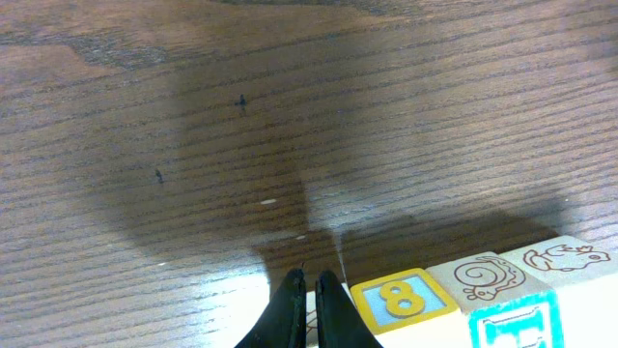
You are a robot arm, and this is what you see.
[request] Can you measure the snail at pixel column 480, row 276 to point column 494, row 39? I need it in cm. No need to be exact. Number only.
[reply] 8
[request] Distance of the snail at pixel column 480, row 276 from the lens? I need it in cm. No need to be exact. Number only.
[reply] 11
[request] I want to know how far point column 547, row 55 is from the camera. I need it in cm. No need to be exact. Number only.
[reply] 11
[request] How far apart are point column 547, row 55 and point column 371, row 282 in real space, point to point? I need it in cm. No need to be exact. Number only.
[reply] 11
